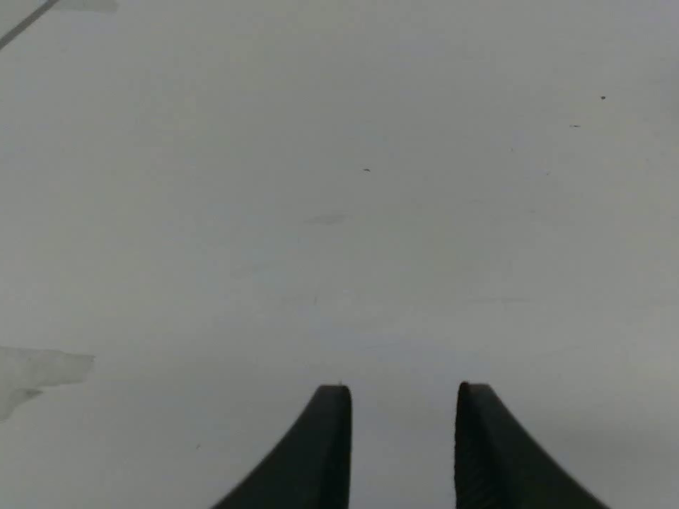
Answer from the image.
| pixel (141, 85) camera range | 43.0 cm |
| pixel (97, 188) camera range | 34.8 cm |
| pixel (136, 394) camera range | 25.1 cm |
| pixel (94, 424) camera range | 24.2 cm |
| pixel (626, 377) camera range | 25.6 cm |
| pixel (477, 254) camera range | 31.1 cm |
